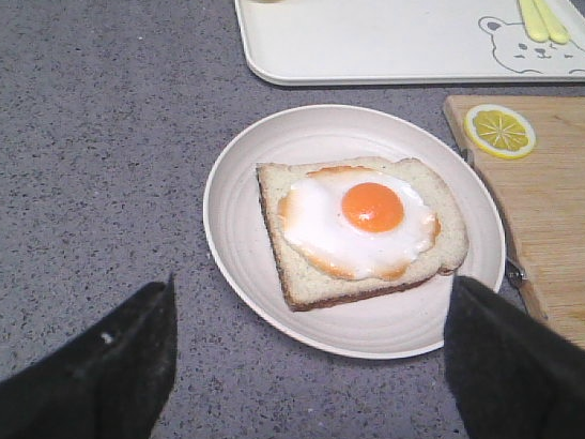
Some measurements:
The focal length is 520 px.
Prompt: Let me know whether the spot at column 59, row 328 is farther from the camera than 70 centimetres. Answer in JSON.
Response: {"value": false}

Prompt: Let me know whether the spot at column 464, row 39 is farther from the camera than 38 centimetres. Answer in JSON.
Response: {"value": true}

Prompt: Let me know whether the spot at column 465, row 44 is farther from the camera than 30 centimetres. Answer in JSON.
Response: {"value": true}

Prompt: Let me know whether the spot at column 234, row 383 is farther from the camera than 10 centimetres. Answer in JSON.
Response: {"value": true}

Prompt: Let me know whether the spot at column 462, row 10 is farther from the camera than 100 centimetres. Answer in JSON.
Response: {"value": false}

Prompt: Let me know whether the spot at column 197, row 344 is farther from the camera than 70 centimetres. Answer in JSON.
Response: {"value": false}

